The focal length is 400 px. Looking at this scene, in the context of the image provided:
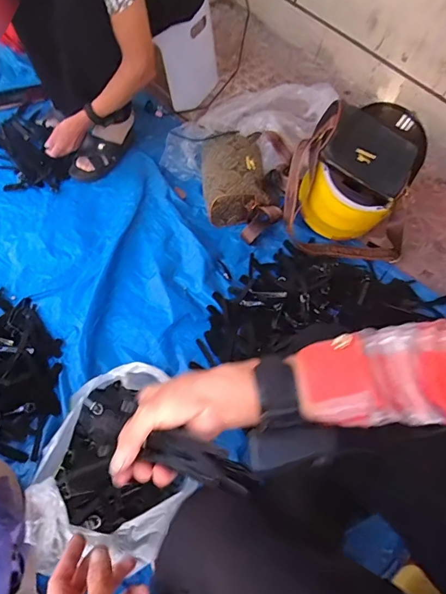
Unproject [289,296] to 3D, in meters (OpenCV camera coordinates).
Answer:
(0.140, 0.000, 0.859)

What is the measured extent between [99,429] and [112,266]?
0.400 m

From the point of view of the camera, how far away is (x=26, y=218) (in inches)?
38.28

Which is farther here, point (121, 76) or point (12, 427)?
point (121, 76)

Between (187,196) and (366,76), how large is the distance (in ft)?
2.571

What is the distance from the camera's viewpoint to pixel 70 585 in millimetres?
336

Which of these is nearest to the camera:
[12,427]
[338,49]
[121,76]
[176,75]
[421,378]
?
[421,378]

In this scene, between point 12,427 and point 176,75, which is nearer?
point 12,427

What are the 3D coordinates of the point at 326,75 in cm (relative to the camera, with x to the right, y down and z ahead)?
(35.7, -76.7, 142.6)

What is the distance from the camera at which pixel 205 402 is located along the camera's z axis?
1.118 ft

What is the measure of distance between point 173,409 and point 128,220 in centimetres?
72.4

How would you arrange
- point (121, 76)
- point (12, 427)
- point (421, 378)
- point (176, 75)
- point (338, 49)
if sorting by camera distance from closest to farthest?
point (421, 378) → point (12, 427) → point (121, 76) → point (176, 75) → point (338, 49)

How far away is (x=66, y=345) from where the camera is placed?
2.643 ft

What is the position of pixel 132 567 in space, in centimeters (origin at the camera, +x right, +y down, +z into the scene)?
(-8.4, 24.9, 36.0)

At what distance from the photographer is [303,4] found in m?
1.359

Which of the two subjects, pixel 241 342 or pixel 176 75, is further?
pixel 176 75

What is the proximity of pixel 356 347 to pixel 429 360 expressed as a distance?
0.170ft

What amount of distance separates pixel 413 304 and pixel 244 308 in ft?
1.285

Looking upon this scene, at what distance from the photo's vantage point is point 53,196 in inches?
40.21

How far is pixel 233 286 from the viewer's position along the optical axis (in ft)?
3.030

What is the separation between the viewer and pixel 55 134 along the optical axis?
0.945m

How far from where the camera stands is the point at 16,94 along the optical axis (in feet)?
4.139

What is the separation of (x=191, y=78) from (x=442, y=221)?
32.17 inches
